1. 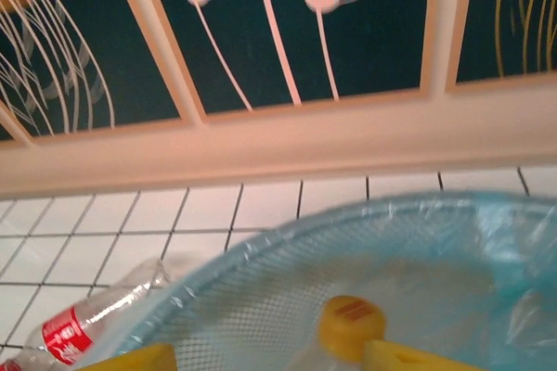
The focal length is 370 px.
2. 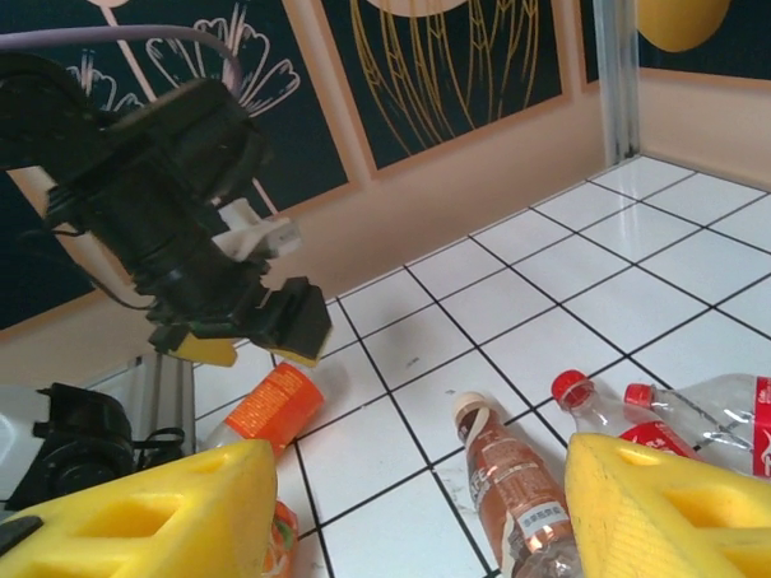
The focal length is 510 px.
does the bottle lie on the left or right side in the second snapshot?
right
